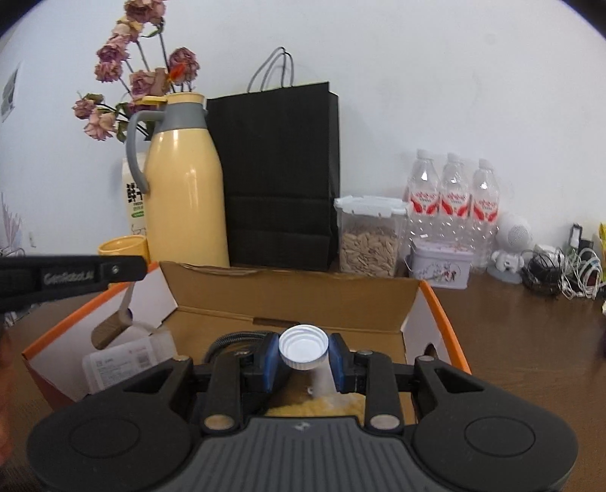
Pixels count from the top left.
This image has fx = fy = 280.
* **estimated depth of the spot at [339, 195] (cm):** 51.1
* **the spot at [505, 376] → the spot at [339, 195] length (cm):** 40.8
* **sensor-to-spot at [273, 144] distance (cm):** 45.1
* **estimated 3D distance, the spot at [320, 404] to the spot at [273, 298] (cm):** 18.5
* **proximity winner the spot at [273, 298] vs the spot at [347, 187]:** spot at [273, 298]
* **the spot at [505, 376] depth (cm):** 22.9
* **sensor-to-spot at [320, 404] distance (cm):** 15.3
* **the spot at [299, 142] distance from lens (cm):** 43.4
